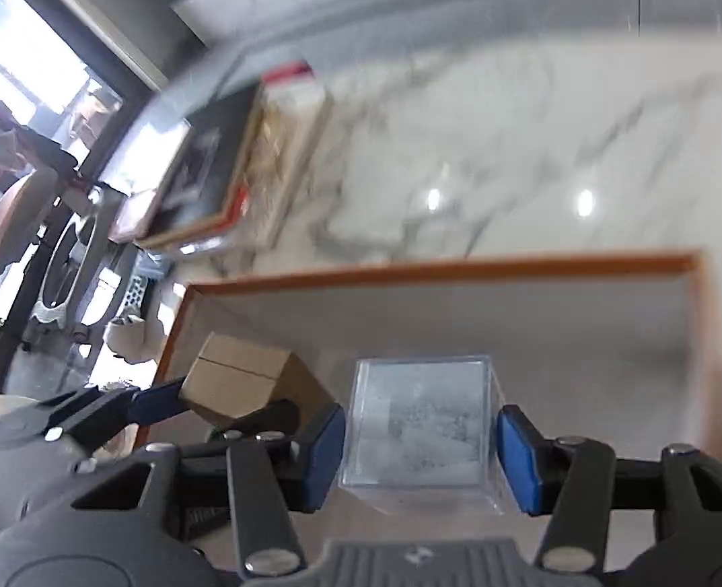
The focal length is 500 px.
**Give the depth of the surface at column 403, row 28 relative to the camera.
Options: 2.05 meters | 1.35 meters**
1.35 meters

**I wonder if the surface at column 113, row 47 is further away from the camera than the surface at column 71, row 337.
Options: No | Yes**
Yes

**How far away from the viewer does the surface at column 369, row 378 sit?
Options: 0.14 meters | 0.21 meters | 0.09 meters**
0.14 meters

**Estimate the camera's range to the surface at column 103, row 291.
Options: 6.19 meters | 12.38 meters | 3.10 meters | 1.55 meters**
1.55 meters

